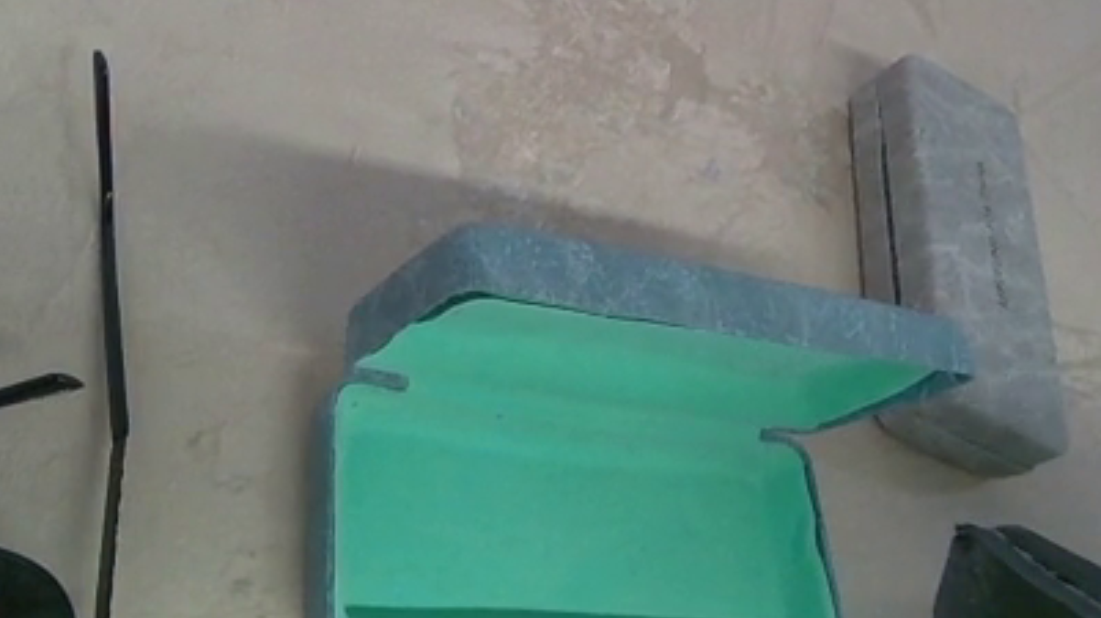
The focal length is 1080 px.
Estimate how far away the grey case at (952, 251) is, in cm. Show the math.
Actual span ≈ 16.6 cm
Edges: (929, 61), (979, 470)
Apparent span = sqrt((979 - 929)^2 + (470 - 61)^2) = 412 px
Distance = focal length * actual span / apparent span = 1080 * 16.6 / 412 = 43.5 cm
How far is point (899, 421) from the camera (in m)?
0.370
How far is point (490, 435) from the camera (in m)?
0.296
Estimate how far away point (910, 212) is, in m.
0.402
